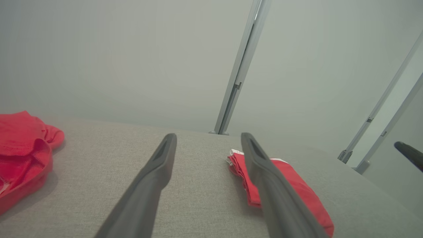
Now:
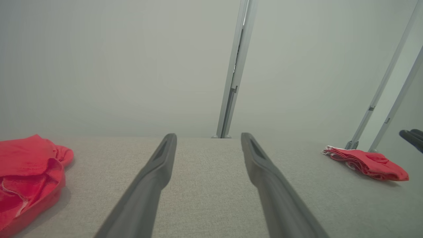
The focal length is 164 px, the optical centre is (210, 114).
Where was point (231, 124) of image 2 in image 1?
[229, 121]
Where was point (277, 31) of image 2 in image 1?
[288, 30]
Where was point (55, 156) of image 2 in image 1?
[43, 137]
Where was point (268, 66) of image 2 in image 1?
[274, 66]
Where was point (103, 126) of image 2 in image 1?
[98, 109]
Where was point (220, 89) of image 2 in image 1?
[223, 83]
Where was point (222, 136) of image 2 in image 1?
[219, 132]
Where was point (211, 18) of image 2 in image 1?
[222, 8]
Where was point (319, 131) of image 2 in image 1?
[315, 137]
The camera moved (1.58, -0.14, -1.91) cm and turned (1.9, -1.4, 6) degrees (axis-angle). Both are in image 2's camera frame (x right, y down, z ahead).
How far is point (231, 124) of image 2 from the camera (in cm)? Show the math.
Same point in image 1: (229, 121)
Lens distortion: small
Corrected for the turn = (229, 121) rotated by (-1.9, 1.4, -6) degrees = (234, 124)
Parallax in x = 234 - 231 = 3 px, too small to triangulate
Estimated depth ~ 83.5 cm
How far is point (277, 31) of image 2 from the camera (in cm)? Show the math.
Same point in image 1: (288, 30)
Lens distortion: small
Corrected for the turn = (288, 30) rotated by (-1.9, 1.4, -6) degrees = (283, 28)
Parallax in x = 283 - 277 = 6 px, too small to triangulate
Estimated depth ~ 71.2 cm
